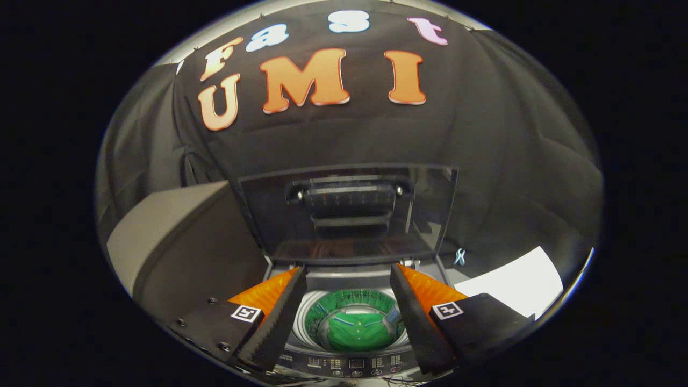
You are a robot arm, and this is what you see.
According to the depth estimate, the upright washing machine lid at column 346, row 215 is 29.1 centimetres from the camera.
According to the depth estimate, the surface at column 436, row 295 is 8.9 centimetres from the camera.
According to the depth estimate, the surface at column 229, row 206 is 27.2 centimetres from the camera.
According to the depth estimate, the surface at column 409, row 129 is 63.9 centimetres from the camera.
